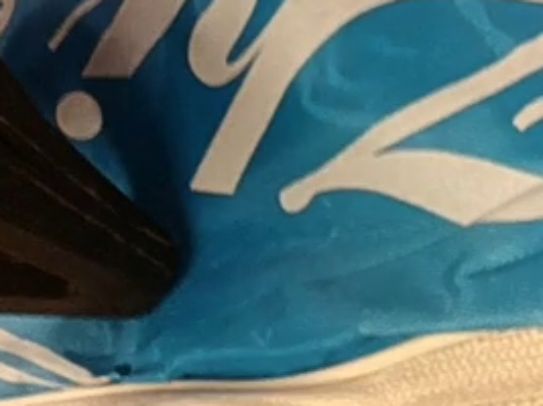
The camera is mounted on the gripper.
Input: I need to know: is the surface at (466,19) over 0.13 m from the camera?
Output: no
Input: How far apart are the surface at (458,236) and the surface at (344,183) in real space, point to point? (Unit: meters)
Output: 0.019 m
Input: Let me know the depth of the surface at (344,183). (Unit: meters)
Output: 0.098 m
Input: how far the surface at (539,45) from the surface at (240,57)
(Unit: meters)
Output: 0.049 m
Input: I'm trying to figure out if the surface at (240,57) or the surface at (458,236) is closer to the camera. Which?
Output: the surface at (458,236)
